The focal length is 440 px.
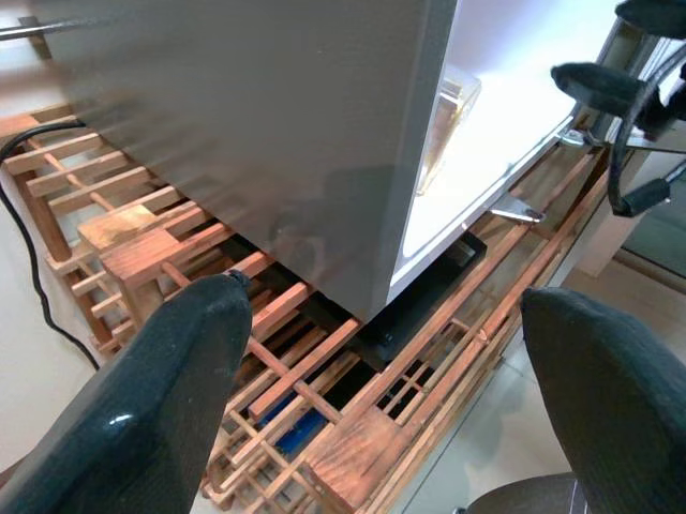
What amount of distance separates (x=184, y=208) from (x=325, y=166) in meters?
0.176

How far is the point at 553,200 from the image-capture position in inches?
17.26

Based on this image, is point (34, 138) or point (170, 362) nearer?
point (170, 362)

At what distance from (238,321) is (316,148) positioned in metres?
0.166

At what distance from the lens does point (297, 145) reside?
9.75 inches

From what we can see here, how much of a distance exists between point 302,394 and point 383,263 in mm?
95

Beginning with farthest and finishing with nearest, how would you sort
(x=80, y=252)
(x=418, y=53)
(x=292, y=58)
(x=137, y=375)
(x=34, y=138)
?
(x=80, y=252)
(x=34, y=138)
(x=292, y=58)
(x=418, y=53)
(x=137, y=375)

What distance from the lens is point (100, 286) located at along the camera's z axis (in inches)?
21.47

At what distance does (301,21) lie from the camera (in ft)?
0.661

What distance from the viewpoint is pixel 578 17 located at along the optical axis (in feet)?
1.480

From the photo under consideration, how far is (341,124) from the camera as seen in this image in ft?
0.720

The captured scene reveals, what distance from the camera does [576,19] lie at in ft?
1.486

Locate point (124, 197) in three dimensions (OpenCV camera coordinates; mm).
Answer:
(-206, -56, 400)

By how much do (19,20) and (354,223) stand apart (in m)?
0.398

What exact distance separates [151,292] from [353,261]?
16.7 cm

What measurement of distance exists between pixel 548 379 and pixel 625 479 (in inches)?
0.98

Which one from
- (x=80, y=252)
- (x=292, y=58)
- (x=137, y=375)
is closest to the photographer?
(x=137, y=375)

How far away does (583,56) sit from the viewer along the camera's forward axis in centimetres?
46.6

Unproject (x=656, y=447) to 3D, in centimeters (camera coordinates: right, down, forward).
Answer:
(4.3, 2.6, 6.0)

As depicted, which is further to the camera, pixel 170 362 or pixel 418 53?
pixel 418 53

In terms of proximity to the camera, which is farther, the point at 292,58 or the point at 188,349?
the point at 292,58

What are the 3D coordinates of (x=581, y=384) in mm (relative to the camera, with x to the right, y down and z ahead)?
(42, 23, 78)

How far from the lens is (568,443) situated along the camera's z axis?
0.269ft
